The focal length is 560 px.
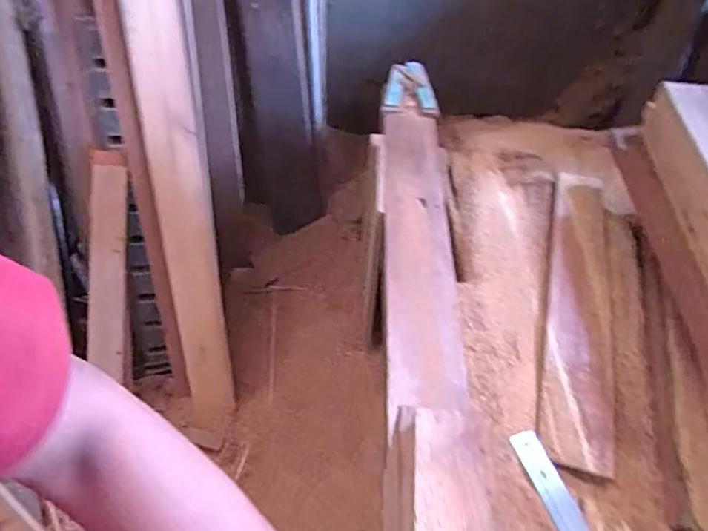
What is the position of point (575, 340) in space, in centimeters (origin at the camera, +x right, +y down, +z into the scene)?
(40.5, 13.6, 103.0)

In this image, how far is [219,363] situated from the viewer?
165.3cm

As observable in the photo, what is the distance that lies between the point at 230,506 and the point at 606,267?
1047 mm

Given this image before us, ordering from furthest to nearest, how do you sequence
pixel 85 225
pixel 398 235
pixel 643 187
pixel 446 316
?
pixel 85 225, pixel 643 187, pixel 398 235, pixel 446 316

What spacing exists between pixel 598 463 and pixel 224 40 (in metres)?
1.372

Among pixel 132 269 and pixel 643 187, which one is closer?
pixel 643 187

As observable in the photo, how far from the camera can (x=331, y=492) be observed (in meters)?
1.488

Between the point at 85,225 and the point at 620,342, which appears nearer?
the point at 620,342

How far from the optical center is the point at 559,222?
133.0 cm

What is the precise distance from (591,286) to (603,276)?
4.8 cm

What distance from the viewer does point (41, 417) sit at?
27.9 cm

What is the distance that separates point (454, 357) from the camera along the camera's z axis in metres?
0.936

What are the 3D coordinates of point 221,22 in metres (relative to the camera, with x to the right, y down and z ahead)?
(-0.358, -0.654, 1.519)

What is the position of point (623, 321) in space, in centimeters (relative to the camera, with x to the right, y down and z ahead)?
(51.6, 10.7, 107.7)

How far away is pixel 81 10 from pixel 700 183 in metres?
1.389

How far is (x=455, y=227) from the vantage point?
1.324m

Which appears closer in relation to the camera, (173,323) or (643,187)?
(643,187)

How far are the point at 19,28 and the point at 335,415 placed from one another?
126.8 cm

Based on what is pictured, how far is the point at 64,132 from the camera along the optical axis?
1.402 m

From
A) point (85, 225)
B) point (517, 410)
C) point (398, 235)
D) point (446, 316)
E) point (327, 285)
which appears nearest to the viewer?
point (517, 410)

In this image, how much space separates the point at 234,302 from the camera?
1809mm

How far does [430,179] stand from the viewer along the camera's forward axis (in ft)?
4.520

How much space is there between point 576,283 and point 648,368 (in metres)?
0.225
